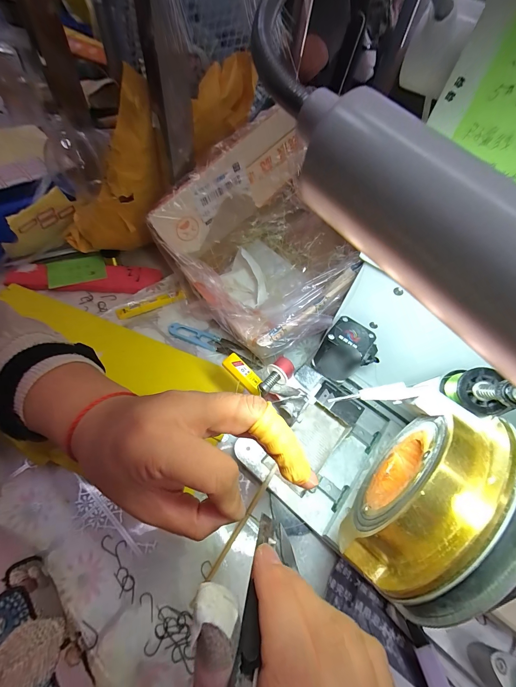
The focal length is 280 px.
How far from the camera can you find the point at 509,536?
11.7cm

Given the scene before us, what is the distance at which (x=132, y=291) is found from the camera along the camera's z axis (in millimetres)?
418

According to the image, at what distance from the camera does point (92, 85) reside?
33.15 inches

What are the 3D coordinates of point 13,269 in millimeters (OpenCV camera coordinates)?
(-358, -108, 416)

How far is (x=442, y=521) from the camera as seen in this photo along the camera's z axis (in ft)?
0.43

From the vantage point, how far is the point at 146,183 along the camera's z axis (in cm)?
34.7

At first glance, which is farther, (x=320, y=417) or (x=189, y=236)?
(x=189, y=236)

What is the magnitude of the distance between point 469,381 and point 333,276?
183 millimetres

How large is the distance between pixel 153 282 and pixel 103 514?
29.0cm

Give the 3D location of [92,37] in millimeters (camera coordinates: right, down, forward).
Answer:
(-565, -1046, 972)

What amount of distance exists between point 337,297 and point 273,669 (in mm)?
277

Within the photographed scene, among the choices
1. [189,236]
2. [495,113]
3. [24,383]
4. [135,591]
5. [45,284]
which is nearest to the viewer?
[495,113]

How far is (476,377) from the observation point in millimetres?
168

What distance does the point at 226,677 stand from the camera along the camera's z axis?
10.7cm

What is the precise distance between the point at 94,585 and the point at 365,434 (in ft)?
0.94

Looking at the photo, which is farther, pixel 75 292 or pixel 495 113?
pixel 75 292

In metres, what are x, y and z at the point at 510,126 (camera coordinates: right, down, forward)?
(0.118, -0.101, 0.133)

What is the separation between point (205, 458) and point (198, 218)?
0.986ft

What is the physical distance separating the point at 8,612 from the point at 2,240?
0.42 metres

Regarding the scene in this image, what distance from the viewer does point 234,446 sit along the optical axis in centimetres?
29.3

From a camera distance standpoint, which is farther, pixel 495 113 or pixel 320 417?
pixel 320 417

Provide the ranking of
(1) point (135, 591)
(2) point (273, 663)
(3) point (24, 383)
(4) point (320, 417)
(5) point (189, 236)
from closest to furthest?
(2) point (273, 663) < (3) point (24, 383) < (1) point (135, 591) < (4) point (320, 417) < (5) point (189, 236)

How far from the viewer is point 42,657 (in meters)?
0.18
